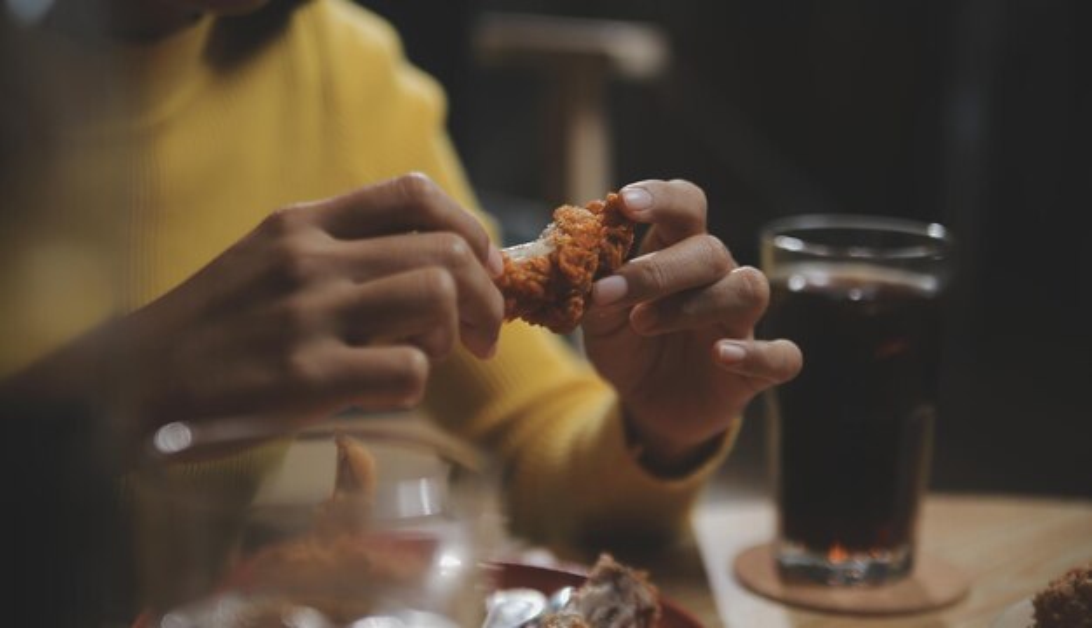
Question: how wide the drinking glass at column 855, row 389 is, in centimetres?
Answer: Just about 6.7cm.

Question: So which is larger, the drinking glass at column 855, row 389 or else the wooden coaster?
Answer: Larger one: the drinking glass.

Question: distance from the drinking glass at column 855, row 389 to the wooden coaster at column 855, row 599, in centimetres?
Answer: Looks like 8.5cm.

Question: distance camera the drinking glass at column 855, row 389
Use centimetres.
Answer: The drinking glass at column 855, row 389 sits about 75.6cm away.

